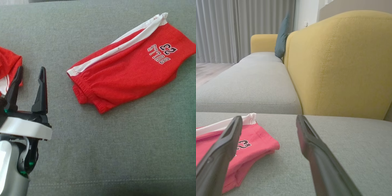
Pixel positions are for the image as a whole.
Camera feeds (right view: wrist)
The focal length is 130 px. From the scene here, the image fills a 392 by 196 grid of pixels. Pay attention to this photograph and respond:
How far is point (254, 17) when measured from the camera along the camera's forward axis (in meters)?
3.170

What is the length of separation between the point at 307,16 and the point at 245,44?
191.3cm

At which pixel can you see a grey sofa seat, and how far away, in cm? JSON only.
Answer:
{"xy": [251, 87], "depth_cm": 64.4}

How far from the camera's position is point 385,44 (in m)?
0.473

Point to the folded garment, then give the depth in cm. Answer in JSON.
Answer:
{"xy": [258, 140], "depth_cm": 23.8}

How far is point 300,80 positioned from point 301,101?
0.134m

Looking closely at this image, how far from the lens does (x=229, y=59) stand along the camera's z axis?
3.388 metres

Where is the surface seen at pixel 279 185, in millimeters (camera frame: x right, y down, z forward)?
(-20, 130, 188)

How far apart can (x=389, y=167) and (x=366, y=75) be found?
316 mm

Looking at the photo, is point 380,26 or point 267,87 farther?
point 267,87

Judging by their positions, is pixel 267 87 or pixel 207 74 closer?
pixel 267 87

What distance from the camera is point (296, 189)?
0.615 feet

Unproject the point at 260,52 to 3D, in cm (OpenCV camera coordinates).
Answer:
(-62.7, -85.1, 248.2)

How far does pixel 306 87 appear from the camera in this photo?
0.605 meters

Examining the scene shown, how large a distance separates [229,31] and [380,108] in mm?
3636

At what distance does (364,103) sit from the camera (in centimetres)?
54.3

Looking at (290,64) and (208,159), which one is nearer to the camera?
(208,159)

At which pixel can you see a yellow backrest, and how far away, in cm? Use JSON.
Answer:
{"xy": [346, 60], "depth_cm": 47.4}

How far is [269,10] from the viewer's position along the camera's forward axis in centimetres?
318.4

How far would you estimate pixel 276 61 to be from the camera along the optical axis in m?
1.504
